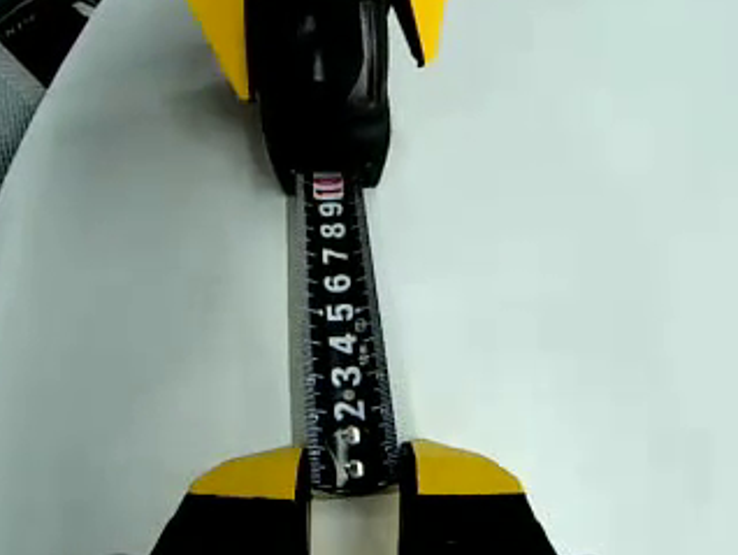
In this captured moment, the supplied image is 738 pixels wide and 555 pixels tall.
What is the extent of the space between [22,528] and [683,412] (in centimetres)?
21.6

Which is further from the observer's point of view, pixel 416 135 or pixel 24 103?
pixel 24 103

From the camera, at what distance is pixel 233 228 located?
17.1 centimetres

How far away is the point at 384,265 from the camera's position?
0.164m

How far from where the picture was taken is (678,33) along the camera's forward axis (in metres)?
0.247

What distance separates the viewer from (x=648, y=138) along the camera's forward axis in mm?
193

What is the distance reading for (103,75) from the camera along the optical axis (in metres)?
0.219

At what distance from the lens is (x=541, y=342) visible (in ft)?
0.491

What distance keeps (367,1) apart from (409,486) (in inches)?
5.48

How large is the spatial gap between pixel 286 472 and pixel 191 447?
5.6 cm

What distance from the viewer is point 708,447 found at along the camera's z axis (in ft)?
0.422

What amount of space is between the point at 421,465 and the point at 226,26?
0.146 m

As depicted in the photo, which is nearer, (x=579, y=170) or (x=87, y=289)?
(x=87, y=289)

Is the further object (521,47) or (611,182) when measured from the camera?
(521,47)

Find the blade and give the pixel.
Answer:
(335, 286)

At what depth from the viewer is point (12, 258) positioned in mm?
163

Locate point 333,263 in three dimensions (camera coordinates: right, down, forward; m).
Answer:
(-0.011, -0.004, 0.153)

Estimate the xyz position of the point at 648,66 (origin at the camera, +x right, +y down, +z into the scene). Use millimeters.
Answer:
(158, -111, 223)
